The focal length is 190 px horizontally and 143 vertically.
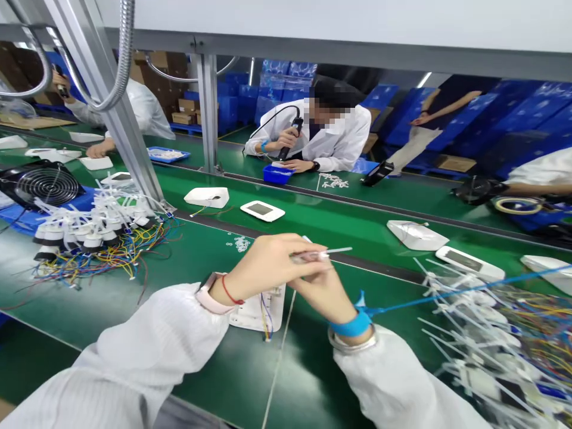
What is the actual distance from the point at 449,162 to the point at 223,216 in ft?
17.79

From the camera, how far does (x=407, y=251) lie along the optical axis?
0.63 metres

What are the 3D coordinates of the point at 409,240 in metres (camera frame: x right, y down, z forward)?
(0.330, 0.096, 0.606)

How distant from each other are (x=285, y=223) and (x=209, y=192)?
0.936 feet

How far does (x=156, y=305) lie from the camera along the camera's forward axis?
175 millimetres

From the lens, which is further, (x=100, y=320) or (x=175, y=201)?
(x=175, y=201)

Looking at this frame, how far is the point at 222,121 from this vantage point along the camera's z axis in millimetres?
3337

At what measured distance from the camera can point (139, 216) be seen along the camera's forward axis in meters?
0.40

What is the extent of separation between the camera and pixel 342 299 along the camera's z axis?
0.25 meters

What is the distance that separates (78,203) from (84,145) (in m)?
0.86

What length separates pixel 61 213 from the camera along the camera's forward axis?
11.64 inches

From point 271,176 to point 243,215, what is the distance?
27.6cm

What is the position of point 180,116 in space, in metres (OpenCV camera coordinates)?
(-2.026, -2.519, 3.219)

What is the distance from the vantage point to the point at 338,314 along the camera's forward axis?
0.24 metres

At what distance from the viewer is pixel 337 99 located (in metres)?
0.59

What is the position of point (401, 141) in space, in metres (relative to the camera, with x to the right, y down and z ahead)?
(2.549, -2.239, 4.949)

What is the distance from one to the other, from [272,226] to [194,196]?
28.3 centimetres

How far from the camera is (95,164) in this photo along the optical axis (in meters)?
0.61

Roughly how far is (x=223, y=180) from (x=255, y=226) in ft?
1.40
